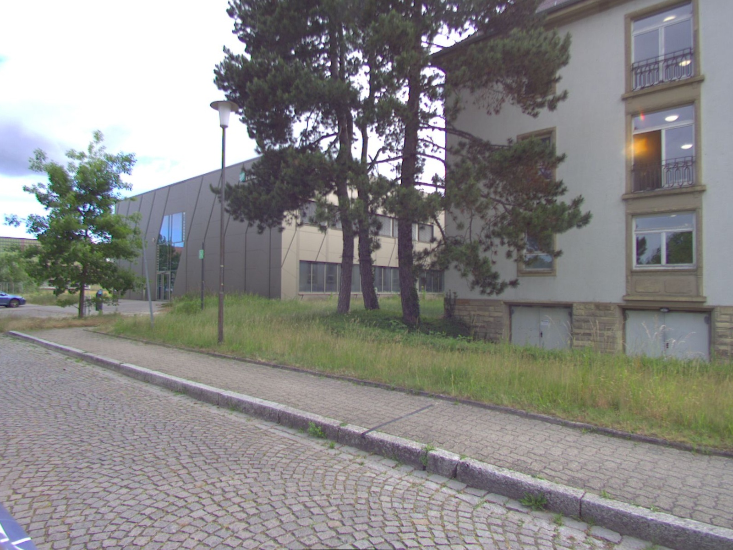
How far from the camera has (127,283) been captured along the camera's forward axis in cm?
1844

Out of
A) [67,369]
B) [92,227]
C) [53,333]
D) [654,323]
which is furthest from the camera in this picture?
[92,227]

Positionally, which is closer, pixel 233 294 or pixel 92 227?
pixel 92 227

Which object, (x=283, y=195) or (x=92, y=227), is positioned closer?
(x=283, y=195)

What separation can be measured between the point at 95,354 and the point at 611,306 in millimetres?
16296

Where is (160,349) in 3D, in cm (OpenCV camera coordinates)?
(-493, 172, 1072)

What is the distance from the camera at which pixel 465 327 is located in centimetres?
2028

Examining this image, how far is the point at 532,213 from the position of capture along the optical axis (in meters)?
13.4

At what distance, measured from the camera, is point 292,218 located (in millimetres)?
14667

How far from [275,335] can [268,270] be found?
19.5 metres

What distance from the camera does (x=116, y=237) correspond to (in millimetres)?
17772

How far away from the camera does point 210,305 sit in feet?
78.4

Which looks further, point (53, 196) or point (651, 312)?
point (53, 196)

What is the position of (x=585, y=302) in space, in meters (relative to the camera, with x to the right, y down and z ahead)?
(8.11, 0.99, 17.33)

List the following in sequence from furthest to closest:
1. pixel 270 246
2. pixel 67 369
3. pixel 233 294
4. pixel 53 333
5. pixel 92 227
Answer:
pixel 270 246
pixel 233 294
pixel 92 227
pixel 53 333
pixel 67 369

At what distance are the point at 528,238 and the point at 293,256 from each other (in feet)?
62.0

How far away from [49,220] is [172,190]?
21.7 meters

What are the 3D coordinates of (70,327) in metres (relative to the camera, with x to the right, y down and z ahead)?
(-10.53, 1.80, 15.82)

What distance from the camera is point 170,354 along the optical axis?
10018 mm

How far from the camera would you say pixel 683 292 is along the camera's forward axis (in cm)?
1540

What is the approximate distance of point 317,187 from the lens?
12358mm

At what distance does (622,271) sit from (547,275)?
8.37ft

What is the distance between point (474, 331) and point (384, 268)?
57.4 ft
